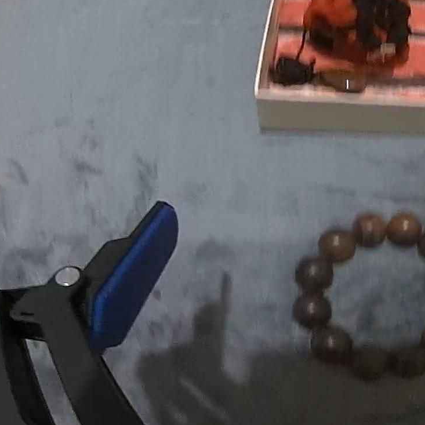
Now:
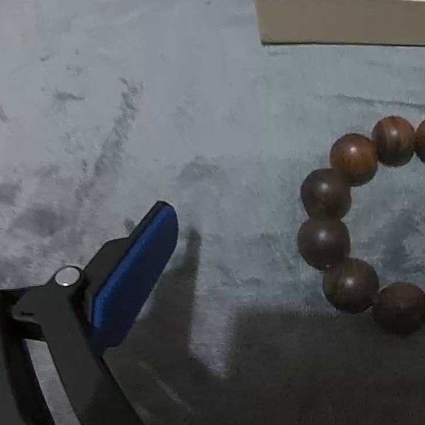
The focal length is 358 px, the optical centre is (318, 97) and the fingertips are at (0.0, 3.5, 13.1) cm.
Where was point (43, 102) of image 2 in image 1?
[62, 170]
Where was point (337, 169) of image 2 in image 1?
[324, 257]
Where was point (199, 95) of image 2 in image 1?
[206, 179]
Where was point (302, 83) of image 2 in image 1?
[295, 172]
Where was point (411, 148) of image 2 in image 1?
[383, 238]
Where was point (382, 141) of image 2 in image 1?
[359, 233]
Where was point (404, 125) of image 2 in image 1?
[378, 221]
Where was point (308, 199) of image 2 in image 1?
[301, 280]
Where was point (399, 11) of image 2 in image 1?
[381, 112]
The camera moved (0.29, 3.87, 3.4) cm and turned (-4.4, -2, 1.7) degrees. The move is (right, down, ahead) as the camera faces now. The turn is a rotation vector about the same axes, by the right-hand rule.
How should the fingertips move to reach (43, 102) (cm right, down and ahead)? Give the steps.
In image 1: (62, 170)
Lens distortion: too large to triangulate
Depth ≈ 18.2 cm
Right of the camera ≈ -17.9 cm
Down from the camera ≈ 0.3 cm
From the fingertips = (right, down, depth) - fingertips = (-17.9, 0.3, 18.2) - (0.0, 3.5, 13.1) = (-17.9, -3.2, 5.1) cm
Is that point where the fingertips would close? no
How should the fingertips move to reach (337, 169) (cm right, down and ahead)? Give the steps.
In image 1: (324, 257)
Lens distortion: too large to triangulate
Depth ≈ 14.4 cm
Right of the camera = (x - centre x) * depth / focal length = (337 - 318) * 14.4 / 358 = 0.8 cm
Down from the camera = (y - centre y) * depth / focal length = (169 - 97) * 14.4 / 358 = 2.9 cm
From the fingertips = (right, down, depth) - fingertips = (0.8, 2.9, 14.4) - (0.0, 3.5, 13.1) = (0.8, -0.6, 1.3) cm
Is that point where the fingertips would close? maybe
